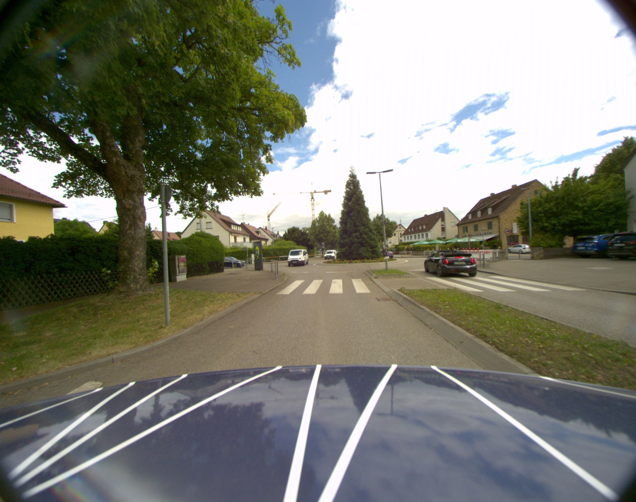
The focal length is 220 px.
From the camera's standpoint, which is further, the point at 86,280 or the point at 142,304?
the point at 86,280

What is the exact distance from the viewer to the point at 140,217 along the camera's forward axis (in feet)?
22.5

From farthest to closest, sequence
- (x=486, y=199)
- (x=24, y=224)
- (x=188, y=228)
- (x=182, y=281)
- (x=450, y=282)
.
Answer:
(x=486, y=199), (x=188, y=228), (x=24, y=224), (x=182, y=281), (x=450, y=282)

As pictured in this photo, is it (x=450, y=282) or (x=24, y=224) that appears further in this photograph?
(x=24, y=224)

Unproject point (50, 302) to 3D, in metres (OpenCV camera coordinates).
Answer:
(-8.57, 1.55, 7.11)

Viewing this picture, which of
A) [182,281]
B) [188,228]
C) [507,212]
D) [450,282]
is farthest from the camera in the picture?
[188,228]

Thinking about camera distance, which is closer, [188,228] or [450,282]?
[450,282]

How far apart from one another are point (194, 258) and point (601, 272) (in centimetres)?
2168

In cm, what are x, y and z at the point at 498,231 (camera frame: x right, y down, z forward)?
(3184, -395, 3967)

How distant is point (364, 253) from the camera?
87.2 ft

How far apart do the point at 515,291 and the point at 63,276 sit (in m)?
15.8

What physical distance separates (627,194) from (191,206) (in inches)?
1204

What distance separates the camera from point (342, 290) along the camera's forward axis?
30.9ft

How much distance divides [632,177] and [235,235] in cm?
4945

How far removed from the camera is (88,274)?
8343 mm

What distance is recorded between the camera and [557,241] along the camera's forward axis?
17.7m

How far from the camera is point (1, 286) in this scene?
613 centimetres

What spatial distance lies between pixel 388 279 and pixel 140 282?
10.3 meters

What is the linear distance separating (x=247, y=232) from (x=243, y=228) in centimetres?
131

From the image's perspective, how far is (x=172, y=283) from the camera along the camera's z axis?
467 inches

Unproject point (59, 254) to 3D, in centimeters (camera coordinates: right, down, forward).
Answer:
(-877, 3, 754)

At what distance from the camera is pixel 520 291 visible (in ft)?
25.9

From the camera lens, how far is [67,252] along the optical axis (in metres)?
7.99
